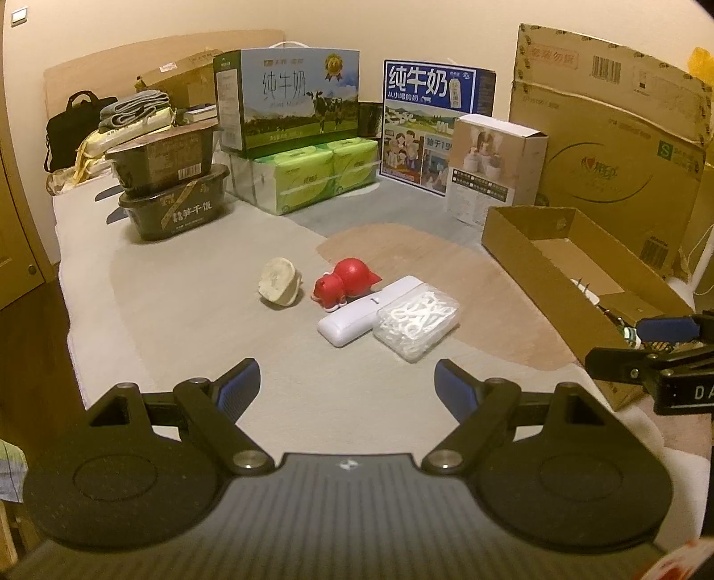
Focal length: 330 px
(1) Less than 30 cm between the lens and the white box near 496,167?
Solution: nope
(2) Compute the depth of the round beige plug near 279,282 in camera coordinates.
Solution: 0.357 m
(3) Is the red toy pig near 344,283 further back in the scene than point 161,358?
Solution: yep
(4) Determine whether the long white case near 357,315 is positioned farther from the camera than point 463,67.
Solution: nope
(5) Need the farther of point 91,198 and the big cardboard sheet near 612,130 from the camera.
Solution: point 91,198
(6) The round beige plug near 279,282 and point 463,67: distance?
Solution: 0.500 m
